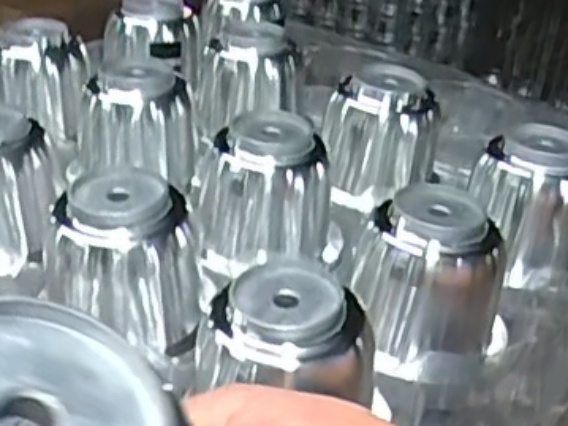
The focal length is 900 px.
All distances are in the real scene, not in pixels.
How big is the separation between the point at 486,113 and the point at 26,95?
35.5 cm

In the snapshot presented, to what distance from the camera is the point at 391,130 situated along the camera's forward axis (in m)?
0.561

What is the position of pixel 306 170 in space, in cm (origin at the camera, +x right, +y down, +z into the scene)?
(1.2, -2.3, 48.4)

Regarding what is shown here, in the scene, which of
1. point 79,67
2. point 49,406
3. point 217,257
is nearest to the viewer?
point 49,406

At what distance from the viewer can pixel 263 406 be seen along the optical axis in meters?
0.218

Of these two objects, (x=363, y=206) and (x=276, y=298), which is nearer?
(x=276, y=298)

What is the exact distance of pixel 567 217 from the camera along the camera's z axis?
0.498 meters

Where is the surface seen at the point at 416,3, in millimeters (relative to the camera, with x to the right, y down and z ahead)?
(423, -666, 2855)

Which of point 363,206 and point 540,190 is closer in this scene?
point 540,190

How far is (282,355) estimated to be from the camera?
33.9 cm

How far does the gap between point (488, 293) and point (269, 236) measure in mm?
122

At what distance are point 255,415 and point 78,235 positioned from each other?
204 mm

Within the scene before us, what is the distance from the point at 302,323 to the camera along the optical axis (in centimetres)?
34.6

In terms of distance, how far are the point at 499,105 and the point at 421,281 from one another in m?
0.344

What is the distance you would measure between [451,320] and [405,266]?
3.5cm

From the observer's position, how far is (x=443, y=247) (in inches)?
16.40

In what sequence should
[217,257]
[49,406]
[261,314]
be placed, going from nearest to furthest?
1. [49,406]
2. [261,314]
3. [217,257]

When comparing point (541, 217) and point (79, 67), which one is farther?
point (79, 67)

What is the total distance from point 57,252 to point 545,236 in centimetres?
27.8

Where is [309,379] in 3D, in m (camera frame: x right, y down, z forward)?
(0.010, 0.063, 0.343)

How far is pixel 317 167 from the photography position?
0.496 m

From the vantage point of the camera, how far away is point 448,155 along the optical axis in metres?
0.685

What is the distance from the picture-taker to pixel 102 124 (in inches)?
21.84
